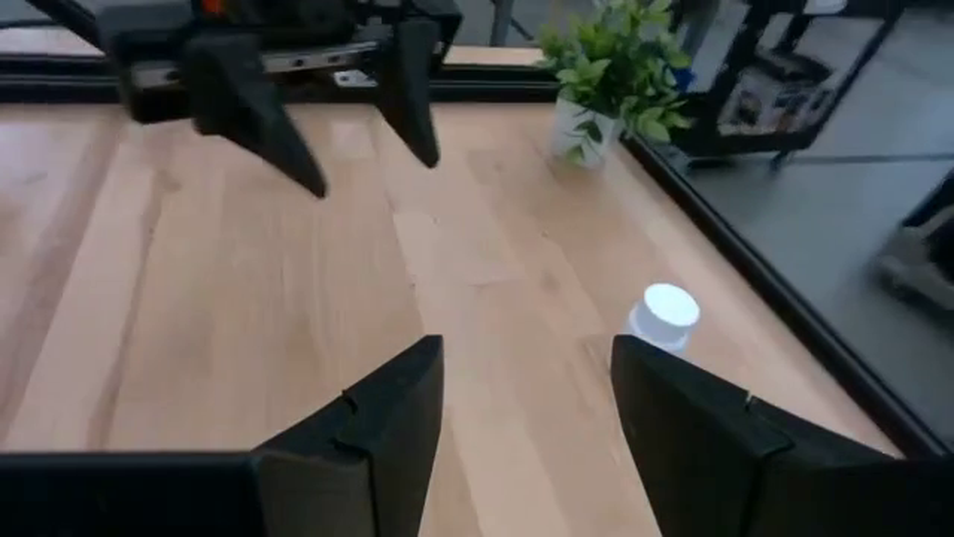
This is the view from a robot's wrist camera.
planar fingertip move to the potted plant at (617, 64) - 12.0 cm right; 7.7 cm up
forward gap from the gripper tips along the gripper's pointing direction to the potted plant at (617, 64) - 40.0 cm
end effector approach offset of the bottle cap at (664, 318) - 16.5 cm
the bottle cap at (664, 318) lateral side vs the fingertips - right
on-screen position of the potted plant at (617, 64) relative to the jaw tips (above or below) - above
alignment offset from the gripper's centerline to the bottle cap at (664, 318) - 10.0 cm right; 7.3 cm down
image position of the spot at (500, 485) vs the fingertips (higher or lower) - lower
